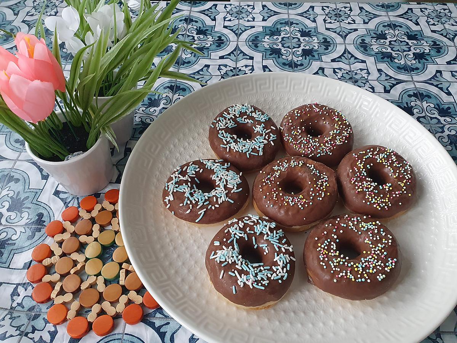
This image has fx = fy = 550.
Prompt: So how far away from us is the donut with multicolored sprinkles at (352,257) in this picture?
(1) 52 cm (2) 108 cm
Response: (1)

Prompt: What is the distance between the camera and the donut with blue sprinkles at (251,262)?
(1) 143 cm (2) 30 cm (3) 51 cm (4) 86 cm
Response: (3)

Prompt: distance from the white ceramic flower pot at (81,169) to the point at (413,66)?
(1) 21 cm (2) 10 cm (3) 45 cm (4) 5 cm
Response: (3)

